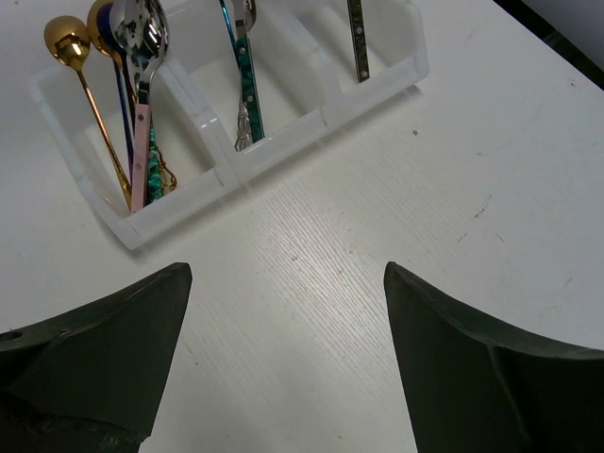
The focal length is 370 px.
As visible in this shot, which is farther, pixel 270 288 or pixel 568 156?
pixel 568 156

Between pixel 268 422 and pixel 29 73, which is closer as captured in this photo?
pixel 268 422

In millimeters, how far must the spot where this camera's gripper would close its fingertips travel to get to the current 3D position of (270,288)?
213

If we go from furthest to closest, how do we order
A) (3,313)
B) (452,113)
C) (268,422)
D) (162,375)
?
(452,113)
(3,313)
(268,422)
(162,375)

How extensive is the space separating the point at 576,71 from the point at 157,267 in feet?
1.74

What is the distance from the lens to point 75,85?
358 mm

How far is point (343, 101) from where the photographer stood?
0.37 metres

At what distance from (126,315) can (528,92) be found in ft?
1.61

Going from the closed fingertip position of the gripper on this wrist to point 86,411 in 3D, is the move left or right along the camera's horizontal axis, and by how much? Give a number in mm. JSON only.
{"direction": "left", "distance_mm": 40}

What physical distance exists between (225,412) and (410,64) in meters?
0.39

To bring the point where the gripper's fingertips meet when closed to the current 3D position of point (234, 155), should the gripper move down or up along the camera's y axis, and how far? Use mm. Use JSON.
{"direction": "up", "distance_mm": 88}

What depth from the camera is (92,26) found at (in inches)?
13.60

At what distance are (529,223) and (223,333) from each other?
1.078ft

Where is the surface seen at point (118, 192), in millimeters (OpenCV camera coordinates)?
(-189, -41, 378)

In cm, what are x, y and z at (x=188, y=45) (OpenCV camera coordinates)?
(-12.4, -20.3, 39.9)

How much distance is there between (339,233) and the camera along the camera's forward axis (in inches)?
14.78

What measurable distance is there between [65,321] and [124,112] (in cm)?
32.8

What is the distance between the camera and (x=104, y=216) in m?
0.32

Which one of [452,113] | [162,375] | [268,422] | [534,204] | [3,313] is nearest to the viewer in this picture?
[162,375]

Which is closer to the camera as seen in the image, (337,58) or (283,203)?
(283,203)

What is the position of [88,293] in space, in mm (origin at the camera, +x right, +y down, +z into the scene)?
(-207, 59, 354)

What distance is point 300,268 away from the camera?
0.36 m

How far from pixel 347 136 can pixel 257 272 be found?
0.18m

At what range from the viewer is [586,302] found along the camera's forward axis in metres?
0.35

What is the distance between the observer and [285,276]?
1.186 feet

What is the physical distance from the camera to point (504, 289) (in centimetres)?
35.9

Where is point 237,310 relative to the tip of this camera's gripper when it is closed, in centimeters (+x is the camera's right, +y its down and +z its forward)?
(-5.5, 5.8, 20.1)
